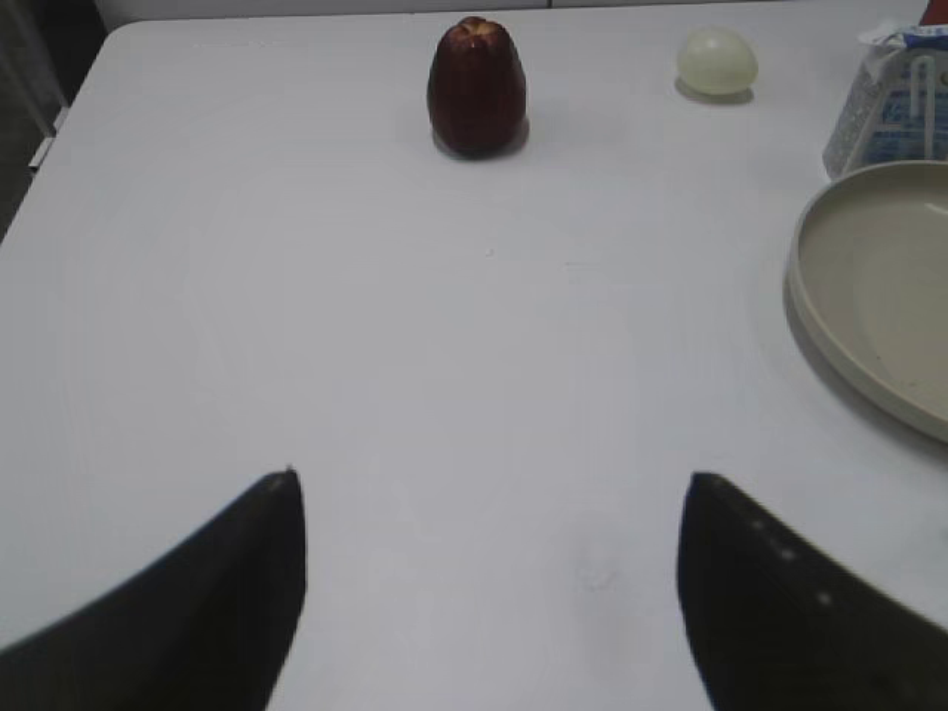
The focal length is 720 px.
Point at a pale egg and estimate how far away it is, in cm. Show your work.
Location: (719, 62)
Edge pixels: (677, 62), (757, 62)
Apparent span = 757 - 677 = 80 px
Real span ≈ 5.7 cm
Distance = focal length * real span / apparent span = 720 * 5.7 / 80 = 51.3 cm
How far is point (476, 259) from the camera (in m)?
0.448
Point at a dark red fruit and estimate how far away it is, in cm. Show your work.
Location: (479, 88)
Edge pixels: (427, 88), (526, 88)
Apparent span = 526 - 427 = 99 px
Real span ≈ 6.7 cm
Distance = focal length * real span / apparent span = 720 * 6.7 / 99 = 48.7 cm
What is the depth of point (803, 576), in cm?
8.5
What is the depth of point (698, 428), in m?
0.372
